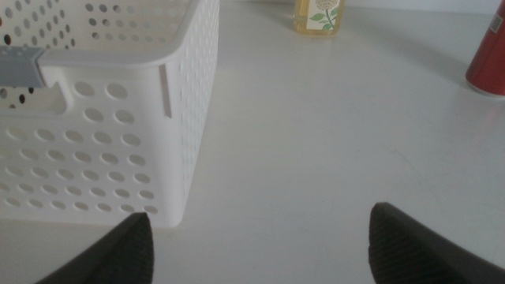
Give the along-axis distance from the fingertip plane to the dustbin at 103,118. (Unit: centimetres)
Roughly 7.6 centimetres.
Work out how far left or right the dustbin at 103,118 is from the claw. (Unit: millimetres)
Just about 80 millimetres to the left.
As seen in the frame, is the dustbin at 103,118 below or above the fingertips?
In the frame, the dustbin at 103,118 is above the fingertips.
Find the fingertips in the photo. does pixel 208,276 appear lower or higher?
Pixel 208,276 is lower in the photo.
